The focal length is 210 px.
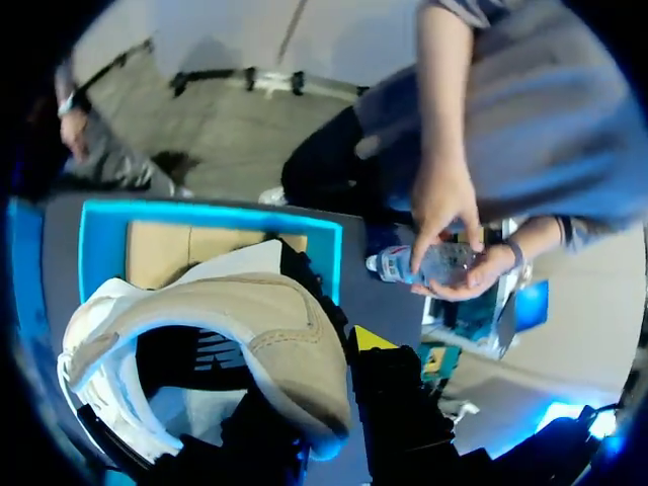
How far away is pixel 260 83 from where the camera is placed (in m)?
1.05

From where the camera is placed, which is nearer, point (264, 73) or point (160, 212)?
point (160, 212)

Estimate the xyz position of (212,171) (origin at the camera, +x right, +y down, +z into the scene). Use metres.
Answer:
(-0.702, -0.429, 0.978)

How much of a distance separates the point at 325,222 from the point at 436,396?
6.398ft

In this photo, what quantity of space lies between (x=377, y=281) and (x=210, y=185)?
3.391 ft

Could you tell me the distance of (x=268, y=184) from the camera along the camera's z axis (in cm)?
111.1

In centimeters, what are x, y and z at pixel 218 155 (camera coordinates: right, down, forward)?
(-68.3, -53.1, 98.6)

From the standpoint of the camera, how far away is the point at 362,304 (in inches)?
17.33

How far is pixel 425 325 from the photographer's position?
135.9 centimetres

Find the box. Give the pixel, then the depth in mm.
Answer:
(203,215), 203 mm

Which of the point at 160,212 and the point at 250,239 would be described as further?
the point at 250,239

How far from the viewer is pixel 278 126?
1.12 meters

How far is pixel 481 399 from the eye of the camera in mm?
1113

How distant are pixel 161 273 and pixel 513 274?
4.724ft

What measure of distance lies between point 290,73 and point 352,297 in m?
1.47

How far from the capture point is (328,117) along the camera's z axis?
4.120 feet

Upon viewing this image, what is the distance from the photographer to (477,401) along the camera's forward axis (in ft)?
3.71

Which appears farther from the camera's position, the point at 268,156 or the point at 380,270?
the point at 268,156
